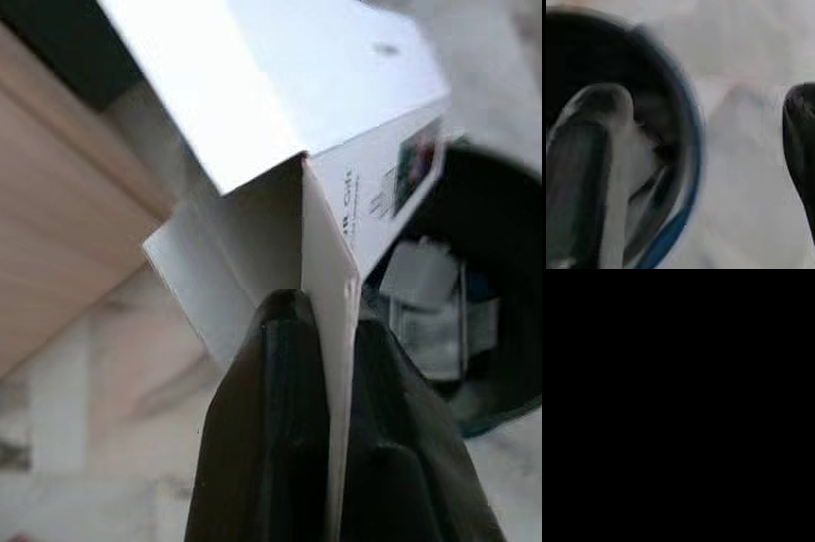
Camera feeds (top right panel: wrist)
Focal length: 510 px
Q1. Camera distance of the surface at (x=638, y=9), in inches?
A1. 33.9 in

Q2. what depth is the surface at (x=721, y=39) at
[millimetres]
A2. 842 mm

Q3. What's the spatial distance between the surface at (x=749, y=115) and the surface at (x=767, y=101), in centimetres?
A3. 3.7 cm

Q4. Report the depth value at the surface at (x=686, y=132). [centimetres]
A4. 46.5 cm

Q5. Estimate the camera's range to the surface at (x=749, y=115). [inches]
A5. 31.6 in

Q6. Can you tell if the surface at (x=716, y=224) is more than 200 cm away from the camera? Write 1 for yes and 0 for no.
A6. 0

